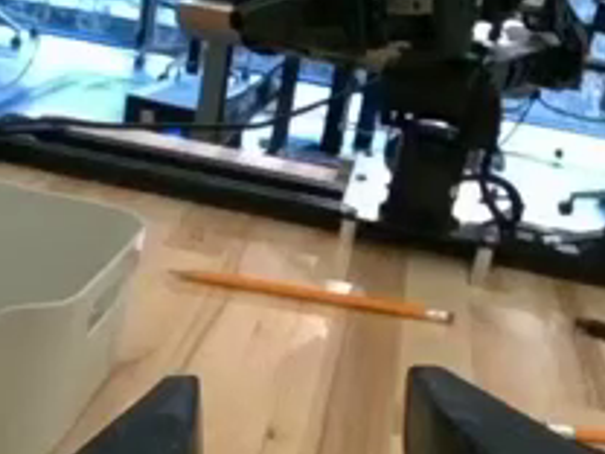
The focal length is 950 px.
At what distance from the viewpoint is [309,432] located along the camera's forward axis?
0.469 meters

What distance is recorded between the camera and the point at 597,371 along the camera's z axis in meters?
0.598

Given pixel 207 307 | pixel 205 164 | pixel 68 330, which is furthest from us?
pixel 205 164

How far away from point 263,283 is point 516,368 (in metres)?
0.168

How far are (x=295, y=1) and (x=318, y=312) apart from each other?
0.194 meters

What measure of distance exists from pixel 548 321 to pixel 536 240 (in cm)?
11.2

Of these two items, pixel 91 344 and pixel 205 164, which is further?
pixel 205 164

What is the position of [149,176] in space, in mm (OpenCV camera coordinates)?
(-128, -42, 776)

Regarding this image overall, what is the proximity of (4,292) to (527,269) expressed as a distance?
41.9cm

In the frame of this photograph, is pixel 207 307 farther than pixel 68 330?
Yes

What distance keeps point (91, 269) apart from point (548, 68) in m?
0.528

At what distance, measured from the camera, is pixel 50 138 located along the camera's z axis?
2.678 ft

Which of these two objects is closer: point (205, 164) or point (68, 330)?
point (68, 330)

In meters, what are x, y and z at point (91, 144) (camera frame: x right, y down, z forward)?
(-0.187, -0.073, 0.820)

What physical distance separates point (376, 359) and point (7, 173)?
36.7cm

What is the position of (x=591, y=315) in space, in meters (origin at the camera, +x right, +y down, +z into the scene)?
(0.203, 0.063, 0.690)

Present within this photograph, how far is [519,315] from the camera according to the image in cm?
66.5

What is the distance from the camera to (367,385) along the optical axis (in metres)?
0.525

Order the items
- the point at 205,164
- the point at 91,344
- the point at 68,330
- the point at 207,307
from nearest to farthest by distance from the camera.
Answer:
the point at 68,330 < the point at 91,344 < the point at 207,307 < the point at 205,164

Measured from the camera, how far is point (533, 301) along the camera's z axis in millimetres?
694

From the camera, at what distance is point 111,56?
4.319m

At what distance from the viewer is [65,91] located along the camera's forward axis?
391.0cm

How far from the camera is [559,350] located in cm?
61.7
